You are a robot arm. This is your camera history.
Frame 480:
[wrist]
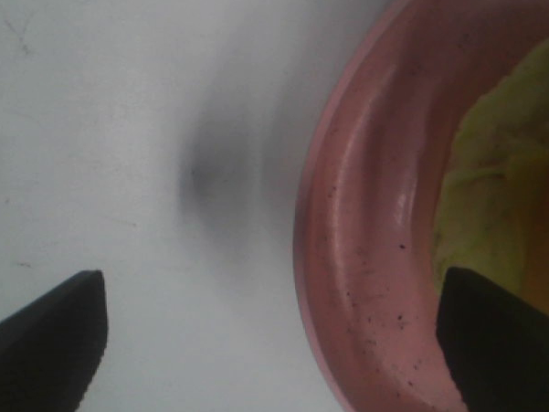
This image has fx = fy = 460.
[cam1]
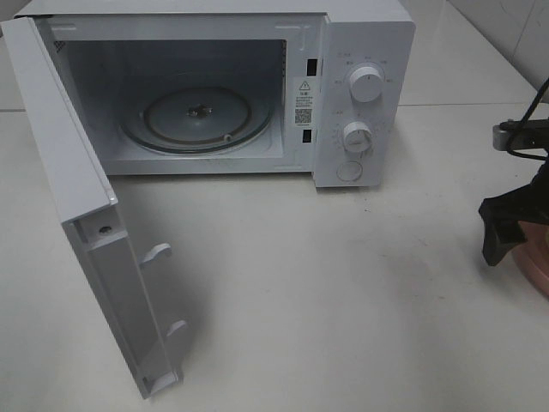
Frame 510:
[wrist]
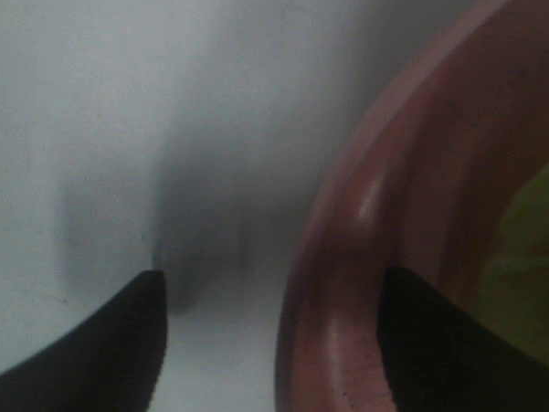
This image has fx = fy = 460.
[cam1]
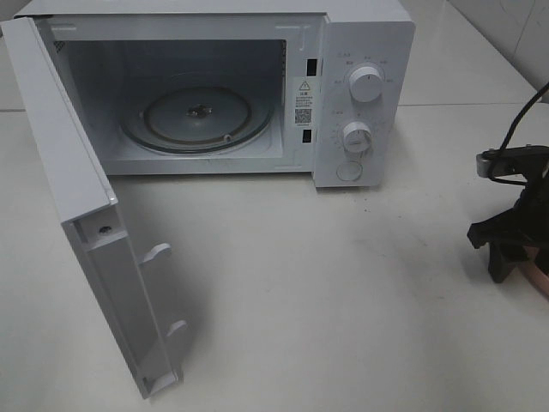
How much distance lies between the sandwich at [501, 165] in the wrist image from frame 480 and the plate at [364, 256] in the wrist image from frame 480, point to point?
around 5.3 cm
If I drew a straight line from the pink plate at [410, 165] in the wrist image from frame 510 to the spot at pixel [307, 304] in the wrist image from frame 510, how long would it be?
around 4.3 cm
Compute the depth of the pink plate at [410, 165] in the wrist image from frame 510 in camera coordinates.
around 10.4 cm
